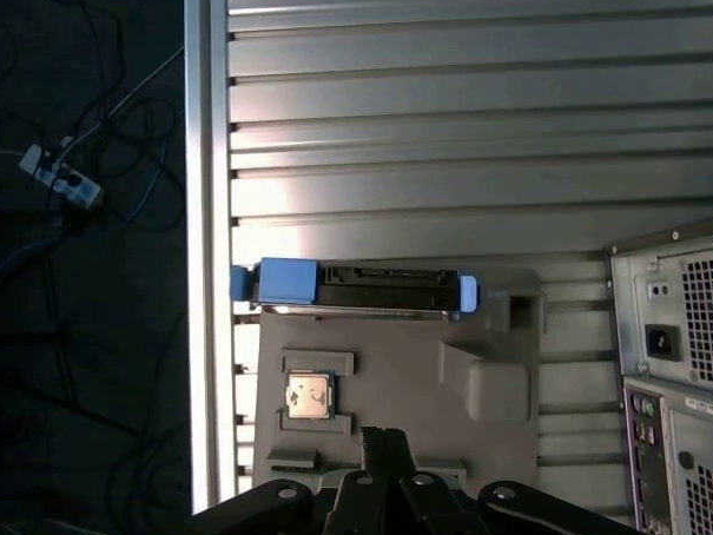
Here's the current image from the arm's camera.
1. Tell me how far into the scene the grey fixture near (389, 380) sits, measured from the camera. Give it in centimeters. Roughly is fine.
That's 36 cm.
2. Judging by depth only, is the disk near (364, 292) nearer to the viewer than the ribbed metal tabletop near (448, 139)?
Yes
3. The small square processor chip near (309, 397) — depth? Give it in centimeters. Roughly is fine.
35 cm from the camera.
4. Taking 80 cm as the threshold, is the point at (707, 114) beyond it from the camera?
No
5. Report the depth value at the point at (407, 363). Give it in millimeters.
Around 361 mm.
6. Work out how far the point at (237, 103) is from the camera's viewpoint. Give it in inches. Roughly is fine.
Roughly 15 in.
